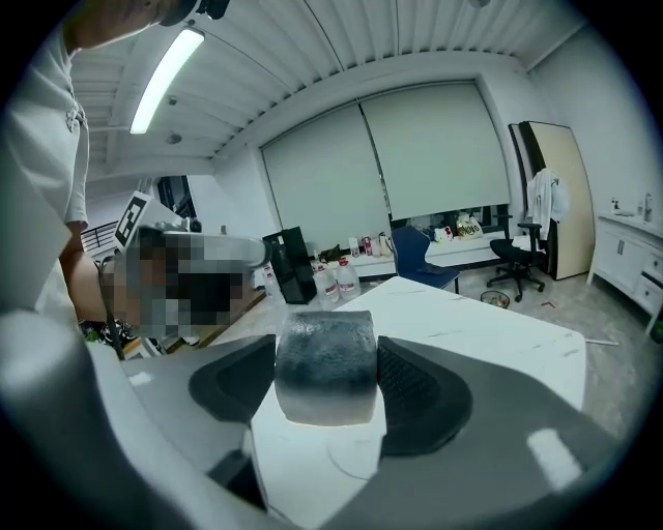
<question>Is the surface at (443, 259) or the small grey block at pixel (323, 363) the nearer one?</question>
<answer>small grey block at pixel (323, 363)</answer>
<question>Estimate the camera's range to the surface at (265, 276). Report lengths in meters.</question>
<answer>2.384</answer>
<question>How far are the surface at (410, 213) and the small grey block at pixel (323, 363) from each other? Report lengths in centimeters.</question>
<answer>237.7</answer>
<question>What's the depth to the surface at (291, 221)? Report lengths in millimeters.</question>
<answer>2689</answer>
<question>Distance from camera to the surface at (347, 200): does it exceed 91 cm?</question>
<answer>yes</answer>
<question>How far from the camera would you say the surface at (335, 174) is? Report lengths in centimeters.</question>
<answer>216.7</answer>
